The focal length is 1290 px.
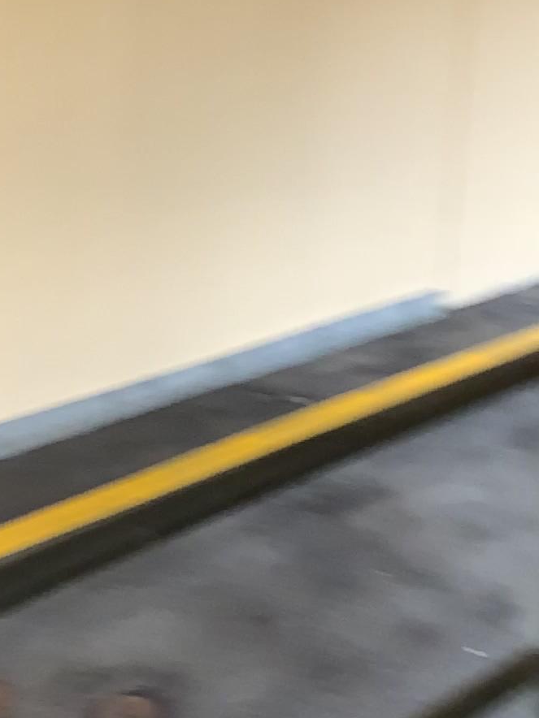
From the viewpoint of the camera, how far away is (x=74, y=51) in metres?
4.71

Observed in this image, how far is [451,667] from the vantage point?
13.1ft

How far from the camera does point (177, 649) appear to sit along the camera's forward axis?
4.05 meters

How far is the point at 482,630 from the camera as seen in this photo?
13.7ft

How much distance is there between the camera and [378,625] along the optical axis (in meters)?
4.22
